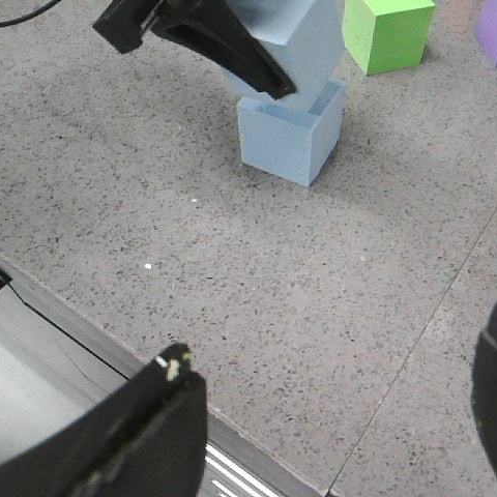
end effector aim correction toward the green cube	49 millimetres right, 82 millimetres up
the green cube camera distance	457 millimetres
